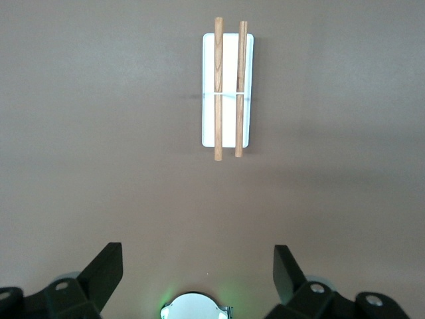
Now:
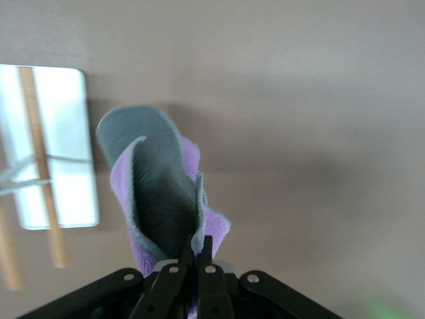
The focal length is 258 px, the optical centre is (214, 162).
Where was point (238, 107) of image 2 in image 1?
[357, 60]
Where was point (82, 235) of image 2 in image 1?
[236, 156]
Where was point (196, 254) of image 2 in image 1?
on the gripper
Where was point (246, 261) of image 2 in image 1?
[356, 194]
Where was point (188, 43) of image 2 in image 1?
[323, 14]
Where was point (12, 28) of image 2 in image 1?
[217, 13]
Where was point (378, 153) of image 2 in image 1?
out of view
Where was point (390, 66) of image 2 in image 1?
out of view
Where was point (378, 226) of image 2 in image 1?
out of view
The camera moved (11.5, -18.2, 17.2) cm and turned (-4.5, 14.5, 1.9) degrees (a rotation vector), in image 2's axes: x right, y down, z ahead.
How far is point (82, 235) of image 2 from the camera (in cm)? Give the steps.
Match in image 1: (236, 156)
Lens distortion: small
With the camera's turn undone = (236, 156) rotated by (4.5, -14.5, -1.9) degrees = (170, 136)
Disparity in y = 136 - 235 = -99 px
Pixels from centre = 136 - 162 = -26 px
Depth = (focal length * move down - pixels from centre * move ahead) / disparity = (258 * (-18.2) - (-26) * 17.2) / (-99) = (-4695.6 - (-447.2)) / (-99) = -4248.4 / (-99) = 42.9 cm
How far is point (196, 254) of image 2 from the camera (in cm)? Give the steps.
Match in image 1: it moves with the camera, so can't triangulate
Depth ≈ 13.6 cm
